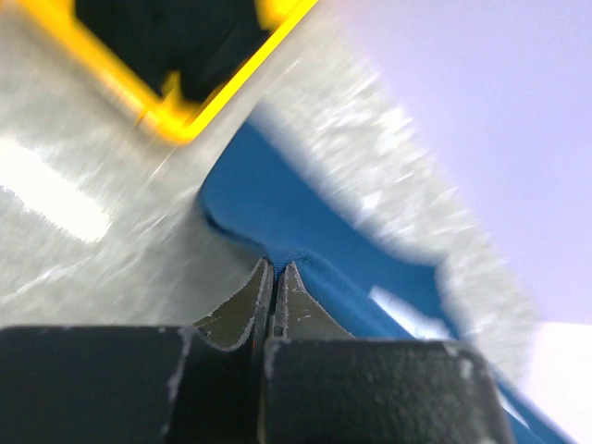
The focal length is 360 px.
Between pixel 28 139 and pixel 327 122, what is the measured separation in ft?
1.22

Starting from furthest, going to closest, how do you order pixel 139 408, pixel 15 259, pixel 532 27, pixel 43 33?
pixel 532 27 → pixel 43 33 → pixel 15 259 → pixel 139 408

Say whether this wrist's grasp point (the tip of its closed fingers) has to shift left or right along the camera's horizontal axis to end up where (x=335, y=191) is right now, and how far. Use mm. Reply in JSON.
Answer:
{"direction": "right", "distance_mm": 66}

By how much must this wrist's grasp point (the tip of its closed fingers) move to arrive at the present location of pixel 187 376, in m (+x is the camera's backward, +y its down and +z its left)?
(0.111, -0.002, 0.005)

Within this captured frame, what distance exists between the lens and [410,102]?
2.068ft

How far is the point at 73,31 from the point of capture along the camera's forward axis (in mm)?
295

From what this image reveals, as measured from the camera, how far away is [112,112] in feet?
1.20

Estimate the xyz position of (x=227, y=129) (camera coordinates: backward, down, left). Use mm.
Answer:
(-441, -116, 82)

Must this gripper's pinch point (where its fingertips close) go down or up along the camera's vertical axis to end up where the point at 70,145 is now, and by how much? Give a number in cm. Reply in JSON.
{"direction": "up", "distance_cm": 9.3}

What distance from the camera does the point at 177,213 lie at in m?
0.40

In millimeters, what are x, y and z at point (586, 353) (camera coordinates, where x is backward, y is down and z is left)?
(-830, 300, -677)

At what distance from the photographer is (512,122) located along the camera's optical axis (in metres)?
0.57

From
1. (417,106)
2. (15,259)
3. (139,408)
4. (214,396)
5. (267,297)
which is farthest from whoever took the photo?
(417,106)

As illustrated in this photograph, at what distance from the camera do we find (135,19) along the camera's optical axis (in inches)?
13.07

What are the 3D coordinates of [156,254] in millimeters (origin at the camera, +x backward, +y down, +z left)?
(-381, 32, 145)

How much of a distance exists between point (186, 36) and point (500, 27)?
16.02 inches

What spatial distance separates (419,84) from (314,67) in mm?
188

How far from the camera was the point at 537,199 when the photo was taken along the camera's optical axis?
657mm

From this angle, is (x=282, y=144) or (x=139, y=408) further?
(x=282, y=144)

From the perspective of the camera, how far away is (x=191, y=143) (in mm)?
413

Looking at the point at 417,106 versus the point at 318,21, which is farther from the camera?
the point at 417,106

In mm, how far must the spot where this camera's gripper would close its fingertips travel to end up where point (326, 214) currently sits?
369

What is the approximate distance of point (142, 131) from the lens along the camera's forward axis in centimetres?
38.3

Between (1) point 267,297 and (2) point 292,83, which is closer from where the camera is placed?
(1) point 267,297

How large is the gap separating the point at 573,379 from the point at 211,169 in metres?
0.93

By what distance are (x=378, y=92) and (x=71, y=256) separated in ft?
1.70

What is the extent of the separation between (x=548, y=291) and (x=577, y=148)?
1.427ft
